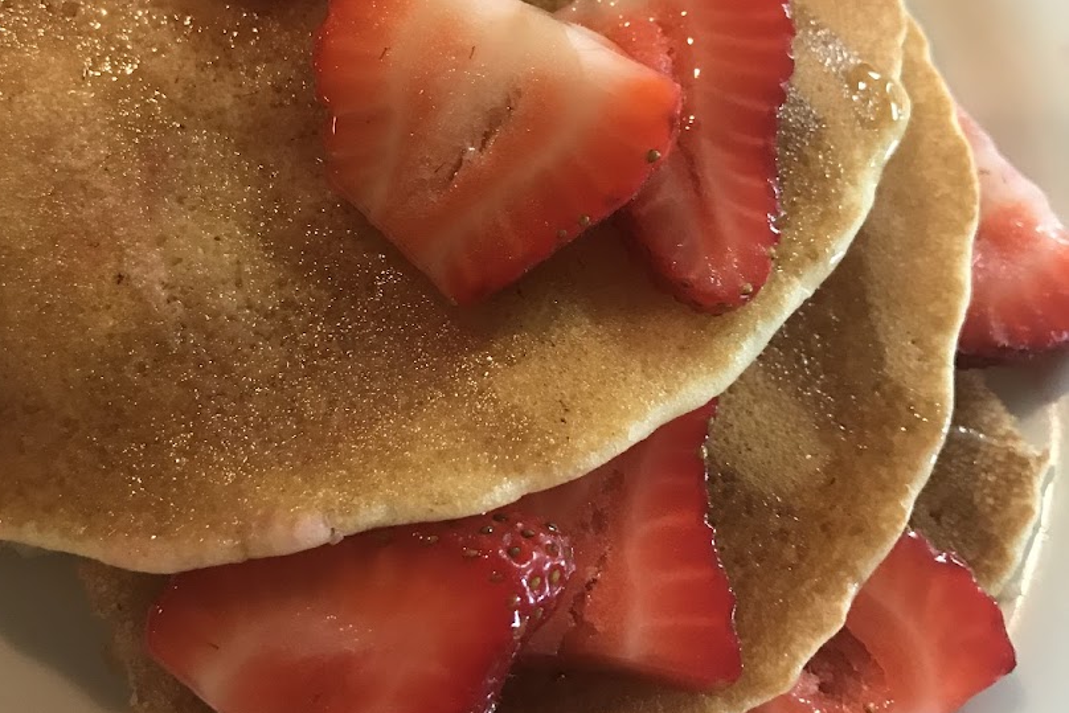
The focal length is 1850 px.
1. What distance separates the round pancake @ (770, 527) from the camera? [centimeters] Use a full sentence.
The range from the camera to the round pancake @ (770, 527) is 20.7 centimeters.
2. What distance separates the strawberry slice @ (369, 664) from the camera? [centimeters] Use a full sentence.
The range from the camera to the strawberry slice @ (369, 664) is 18.3 centimeters.
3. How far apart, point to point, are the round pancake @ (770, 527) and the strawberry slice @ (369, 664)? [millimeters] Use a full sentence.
Between the round pancake @ (770, 527) and the strawberry slice @ (369, 664), the distance is 51 millimeters.
